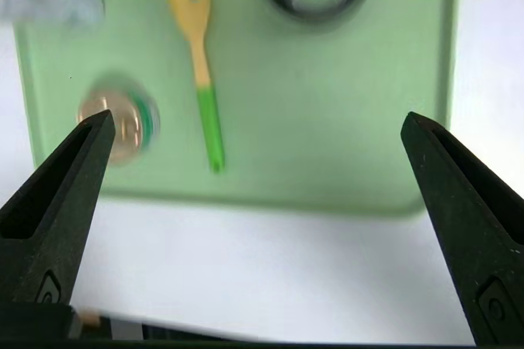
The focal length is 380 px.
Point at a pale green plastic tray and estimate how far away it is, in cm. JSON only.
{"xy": [321, 87], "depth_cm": 30.0}
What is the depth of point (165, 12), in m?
0.328
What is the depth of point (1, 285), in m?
0.063
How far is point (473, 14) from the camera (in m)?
0.260
